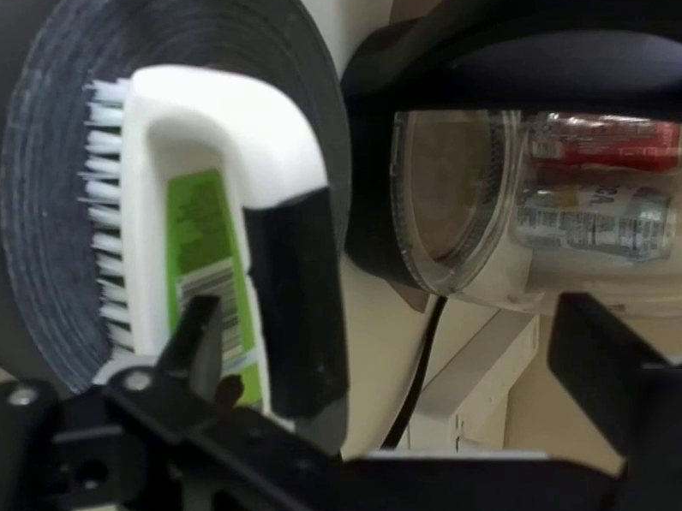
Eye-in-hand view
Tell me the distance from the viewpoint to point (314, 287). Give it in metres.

Point (314, 287) sits about 0.141 metres away.

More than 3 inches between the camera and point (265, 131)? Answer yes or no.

Yes.

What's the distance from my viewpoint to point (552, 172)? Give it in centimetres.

That's 51.4 centimetres.

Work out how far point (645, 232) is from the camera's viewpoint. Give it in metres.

0.491 metres.

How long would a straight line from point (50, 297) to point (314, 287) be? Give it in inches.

Estimated: 2.7 inches.

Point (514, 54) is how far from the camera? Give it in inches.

Around 10.2 inches.

